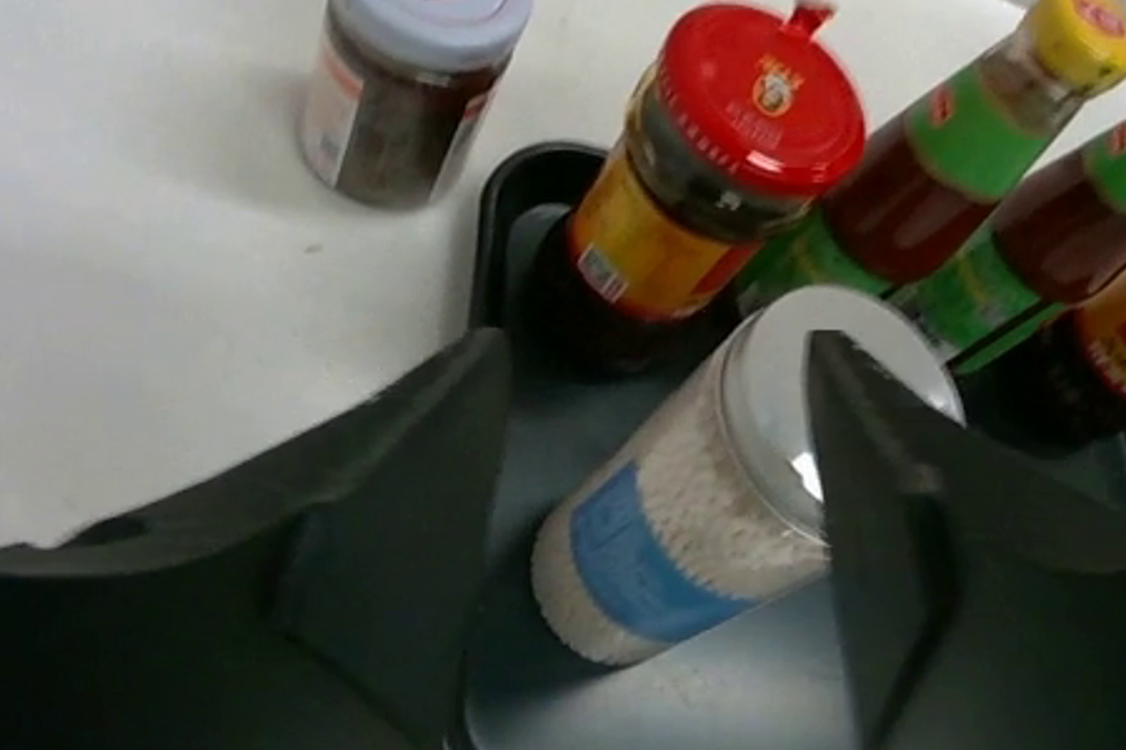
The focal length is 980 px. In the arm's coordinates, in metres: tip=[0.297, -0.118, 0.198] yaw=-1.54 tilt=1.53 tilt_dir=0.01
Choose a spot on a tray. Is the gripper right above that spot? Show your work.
Tray: pixel (654, 731)
Spot straight below the gripper: (382, 645)
Error right in the image: about 0.088 m
Error up in the image: about -0.016 m
Image right, in the arm's axes = (cos(yaw), sin(yaw)) = (cos(-1.54), sin(-1.54)) = (0.031, -1.000)
Image up, in the arm's axes = (-sin(yaw), cos(yaw)) = (1.000, 0.031)
Move = error right * image right + error up * image up = 0.088 * (0.031, -1.000) + (-0.016) * (1.000, 0.031) = (-0.013, -0.088) m
New position = tip + move = (0.297, -0.118) + (-0.013, -0.088) = (0.284, -0.206) m
Length of the move = sqrt((-0.013)^2 + (-0.088)^2) = 0.089 m
Lined up (within 0.02 m)? 0.089 >= 0.02, so no
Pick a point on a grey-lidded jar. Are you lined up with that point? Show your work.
Grey-lidded jar: pixel (411, 51)
Spot straight below the gripper: (382, 645)
Error right in the image: about -0.039 m (as if seen from straight overhead; perspective puts the point's pixel right of the landing spot)
Error up in the image: about 0.145 m
Image right, in the arm's axes = (cos(yaw), sin(yaw)) = (cos(-1.54), sin(-1.54)) = (0.031, -1.000)
Image up, in the arm's axes = (-sin(yaw), cos(yaw)) = (1.000, 0.031)
Move = error right * image right + error up * image up = -0.039 * (0.031, -1.000) + 0.145 * (1.000, 0.031) = (0.144, 0.043) m
New position = tip + move = (0.297, -0.118) + (0.144, 0.043) = (0.441, -0.075) m
Length of the move = sqrt(0.144^2 + 0.043^2) = 0.150 m
Lined up (within 0.02 m)? 0.150 >= 0.02, so no
